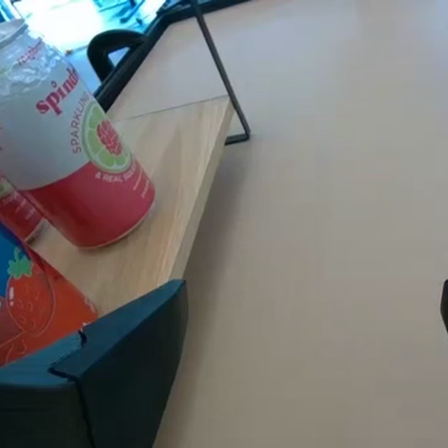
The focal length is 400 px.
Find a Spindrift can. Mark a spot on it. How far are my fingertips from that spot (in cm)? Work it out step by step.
Where the fingertips would meet: at (316, 299), depth ≈ 11.0 cm
Spindrift can: at (10, 92), depth ≈ 18.5 cm
Forward = object depth - fingertip depth = 18.5 - 11.0 = 7.5 cm
Right of the fingertips ≈ -13.4 cm
Down from the fingertips ≈ -8.2 cm
Distance = sqrt(forward^2 + right^2 + down^2) = sqrt(7.5^2 + (-13.4)^2 + (-8.2)^2) = 17.4 cm
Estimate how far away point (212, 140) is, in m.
0.321
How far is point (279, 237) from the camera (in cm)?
29.1
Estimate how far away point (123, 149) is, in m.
0.246
